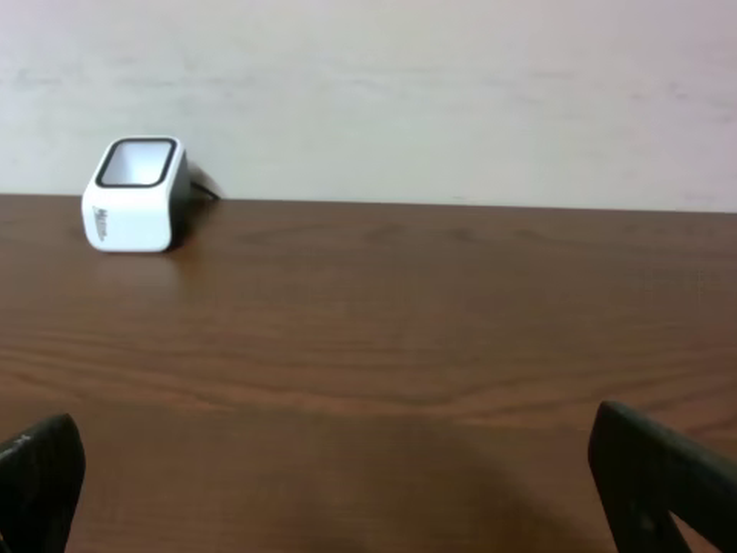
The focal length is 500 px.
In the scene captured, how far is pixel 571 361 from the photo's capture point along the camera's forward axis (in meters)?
0.37

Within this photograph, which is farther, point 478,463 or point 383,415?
point 383,415

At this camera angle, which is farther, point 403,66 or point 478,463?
point 403,66

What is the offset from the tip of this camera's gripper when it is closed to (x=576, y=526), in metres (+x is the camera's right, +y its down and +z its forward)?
(0.112, 0.091, 0.164)

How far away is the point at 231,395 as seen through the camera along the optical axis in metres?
0.33

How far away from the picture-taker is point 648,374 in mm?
357

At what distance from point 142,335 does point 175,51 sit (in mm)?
326

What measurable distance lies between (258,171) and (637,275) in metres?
0.41

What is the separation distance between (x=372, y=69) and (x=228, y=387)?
0.37 metres

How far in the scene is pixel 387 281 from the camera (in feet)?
1.48

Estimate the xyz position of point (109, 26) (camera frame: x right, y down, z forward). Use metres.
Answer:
(-0.277, -0.268, 0.507)

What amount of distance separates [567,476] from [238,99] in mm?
478

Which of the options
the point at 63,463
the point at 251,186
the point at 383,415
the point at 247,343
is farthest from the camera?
the point at 251,186

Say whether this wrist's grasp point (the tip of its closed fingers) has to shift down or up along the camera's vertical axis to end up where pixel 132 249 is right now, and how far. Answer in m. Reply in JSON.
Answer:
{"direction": "up", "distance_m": 0.061}

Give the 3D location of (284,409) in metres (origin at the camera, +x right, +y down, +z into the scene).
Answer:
(-0.054, 0.085, 0.317)

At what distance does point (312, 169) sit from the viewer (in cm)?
58.6

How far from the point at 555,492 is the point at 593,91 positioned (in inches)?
16.92

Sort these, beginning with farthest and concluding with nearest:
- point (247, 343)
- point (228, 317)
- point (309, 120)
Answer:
1. point (309, 120)
2. point (228, 317)
3. point (247, 343)

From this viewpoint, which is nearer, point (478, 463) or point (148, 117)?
point (478, 463)

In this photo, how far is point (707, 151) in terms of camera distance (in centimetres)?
57.2

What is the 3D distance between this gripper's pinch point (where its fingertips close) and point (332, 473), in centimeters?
19.8

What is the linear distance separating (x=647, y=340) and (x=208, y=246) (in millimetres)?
396

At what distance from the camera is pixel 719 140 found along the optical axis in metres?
0.57

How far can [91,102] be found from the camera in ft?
1.79

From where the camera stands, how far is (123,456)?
0.916 ft

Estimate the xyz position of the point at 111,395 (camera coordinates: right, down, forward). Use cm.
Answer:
(-17.2, 8.0, 31.9)

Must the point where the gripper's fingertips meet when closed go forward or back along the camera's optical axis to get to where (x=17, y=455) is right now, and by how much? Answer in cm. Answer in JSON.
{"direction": "back", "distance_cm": 2.3}
